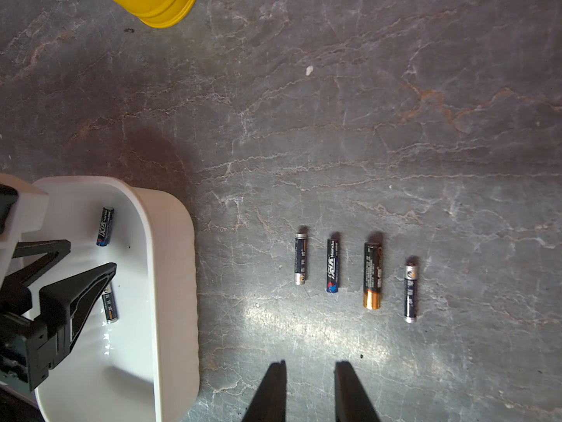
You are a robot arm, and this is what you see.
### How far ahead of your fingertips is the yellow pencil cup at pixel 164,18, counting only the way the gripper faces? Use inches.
9.3 inches

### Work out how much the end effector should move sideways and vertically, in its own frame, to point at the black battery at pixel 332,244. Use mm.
Right 21 millimeters, down 20 millimeters

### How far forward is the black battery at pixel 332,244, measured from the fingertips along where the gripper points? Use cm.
12.7 centimeters

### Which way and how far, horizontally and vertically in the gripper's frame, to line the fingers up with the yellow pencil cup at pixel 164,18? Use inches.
Left 5.3 inches, up 5.6 inches

